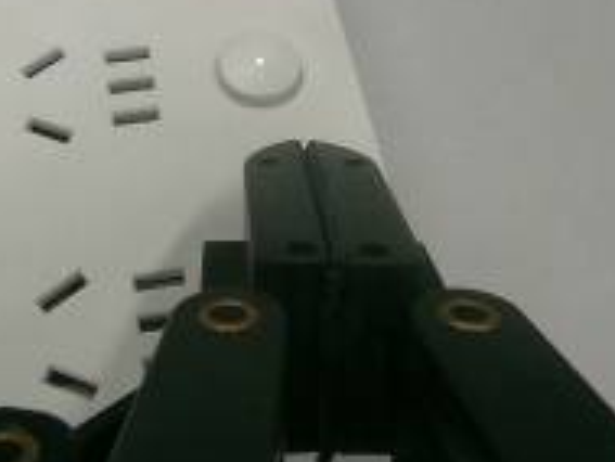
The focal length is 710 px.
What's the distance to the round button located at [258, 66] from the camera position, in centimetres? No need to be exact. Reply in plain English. From the viewpoint of this photo, the round button located at [258, 66] is 12 cm away.
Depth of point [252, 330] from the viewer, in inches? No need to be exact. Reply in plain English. Along the camera's viewing axis, point [252, 330] is 3 in out.
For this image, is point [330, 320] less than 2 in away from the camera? No
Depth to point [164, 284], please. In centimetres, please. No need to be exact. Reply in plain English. The distance between the lens and point [164, 284] is 11 cm.
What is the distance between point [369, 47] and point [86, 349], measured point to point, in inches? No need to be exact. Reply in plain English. Point [369, 47] and point [86, 349] sit about 4 in from each other.
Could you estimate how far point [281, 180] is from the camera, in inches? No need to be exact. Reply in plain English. From where the picture was taken, point [281, 180] is about 4 in away.
